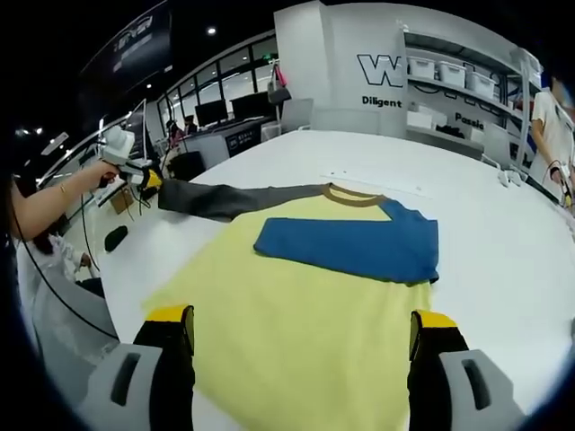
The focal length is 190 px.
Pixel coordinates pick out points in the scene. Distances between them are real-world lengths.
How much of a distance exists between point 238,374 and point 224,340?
46 mm

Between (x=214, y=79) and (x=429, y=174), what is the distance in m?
4.835

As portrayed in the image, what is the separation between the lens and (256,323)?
195 millimetres

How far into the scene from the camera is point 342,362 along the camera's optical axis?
0.489 feet

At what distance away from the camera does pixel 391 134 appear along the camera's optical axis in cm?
210.4

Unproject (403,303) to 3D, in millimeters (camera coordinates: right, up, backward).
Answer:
(127, -94, -188)

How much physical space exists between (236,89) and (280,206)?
4.191 meters

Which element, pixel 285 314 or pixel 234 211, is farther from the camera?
pixel 234 211

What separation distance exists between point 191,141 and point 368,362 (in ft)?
9.225

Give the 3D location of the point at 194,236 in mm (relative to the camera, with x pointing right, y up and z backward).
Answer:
(-205, -23, -338)

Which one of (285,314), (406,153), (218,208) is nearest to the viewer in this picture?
(285,314)

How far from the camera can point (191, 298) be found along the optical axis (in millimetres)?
225

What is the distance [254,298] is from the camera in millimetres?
222

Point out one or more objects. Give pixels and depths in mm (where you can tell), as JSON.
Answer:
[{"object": "grey sleeve", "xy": [234, 197], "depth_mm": 416}, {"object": "standing person", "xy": [550, 126]}, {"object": "white table", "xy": [485, 224]}, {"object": "brown collar", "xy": [355, 197], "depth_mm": 379}, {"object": "yellow shirt", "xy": [296, 305], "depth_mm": 210}]

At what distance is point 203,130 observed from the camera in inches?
89.77

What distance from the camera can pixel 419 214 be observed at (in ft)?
1.012

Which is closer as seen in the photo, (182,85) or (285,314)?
(285,314)

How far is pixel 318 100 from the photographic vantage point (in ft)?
6.873
